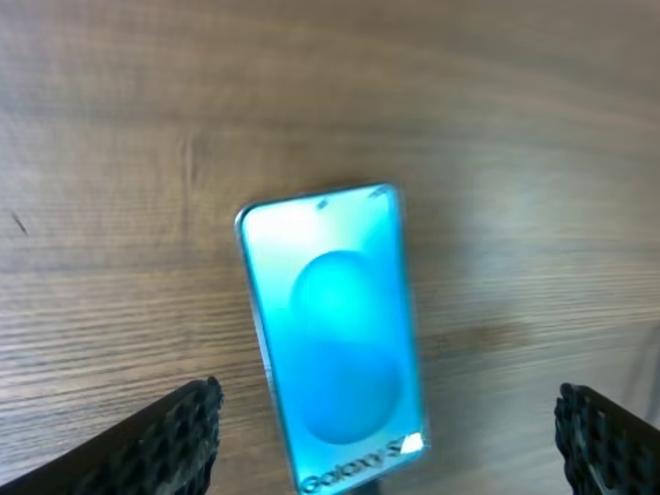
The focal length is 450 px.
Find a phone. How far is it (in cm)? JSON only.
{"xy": [322, 239], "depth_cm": 18.8}
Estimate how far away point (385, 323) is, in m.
0.208
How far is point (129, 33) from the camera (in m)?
0.152
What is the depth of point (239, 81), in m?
0.171
